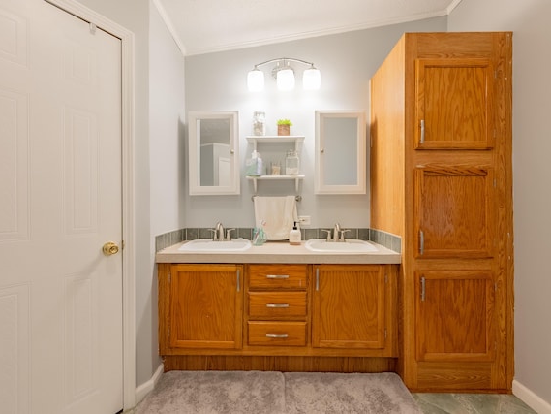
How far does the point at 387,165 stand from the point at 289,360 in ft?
4.99

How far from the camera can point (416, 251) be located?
6.20ft

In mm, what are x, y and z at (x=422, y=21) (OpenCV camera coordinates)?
(1220, -1534, 2562)

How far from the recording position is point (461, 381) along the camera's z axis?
1878mm

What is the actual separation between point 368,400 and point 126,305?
1503 mm

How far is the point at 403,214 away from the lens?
191cm

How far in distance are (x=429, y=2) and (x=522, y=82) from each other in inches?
41.6

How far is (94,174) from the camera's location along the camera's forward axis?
161cm

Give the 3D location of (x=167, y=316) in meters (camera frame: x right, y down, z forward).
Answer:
(-0.72, 0.73, 2.04)

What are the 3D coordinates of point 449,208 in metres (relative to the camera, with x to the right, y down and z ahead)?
(1.05, 0.01, 1.87)

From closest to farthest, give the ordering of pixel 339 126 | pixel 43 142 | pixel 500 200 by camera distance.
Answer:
pixel 43 142 < pixel 500 200 < pixel 339 126

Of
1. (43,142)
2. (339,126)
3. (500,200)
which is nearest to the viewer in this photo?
(43,142)

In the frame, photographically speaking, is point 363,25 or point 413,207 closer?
point 413,207

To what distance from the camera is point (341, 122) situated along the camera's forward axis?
2516 mm

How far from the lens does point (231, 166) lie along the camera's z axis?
2.55 metres

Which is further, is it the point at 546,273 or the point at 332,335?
the point at 332,335

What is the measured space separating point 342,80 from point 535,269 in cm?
188

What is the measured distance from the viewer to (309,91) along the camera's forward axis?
2.61 meters

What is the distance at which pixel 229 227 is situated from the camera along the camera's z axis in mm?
2654

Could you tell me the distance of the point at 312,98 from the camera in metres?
2.61

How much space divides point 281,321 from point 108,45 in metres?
1.93

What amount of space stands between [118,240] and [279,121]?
1.50 metres

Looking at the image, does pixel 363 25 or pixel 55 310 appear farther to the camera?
pixel 363 25
